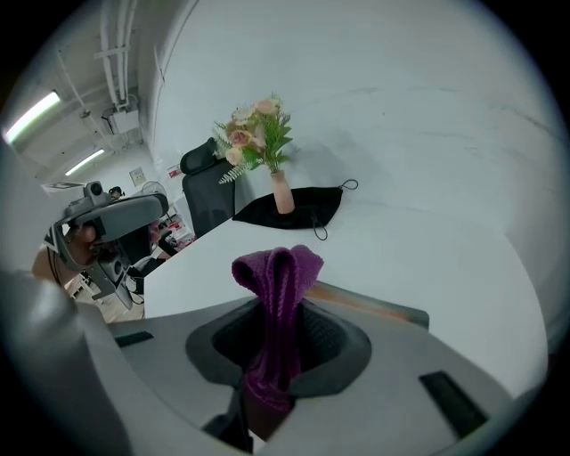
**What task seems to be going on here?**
Moving a held item over a table

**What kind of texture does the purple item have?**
It has a soft, fuzzy, ribbed-looking fabric texture.

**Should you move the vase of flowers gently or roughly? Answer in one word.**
Gently

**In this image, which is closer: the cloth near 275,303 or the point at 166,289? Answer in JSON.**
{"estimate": "cloth near 275,303"}

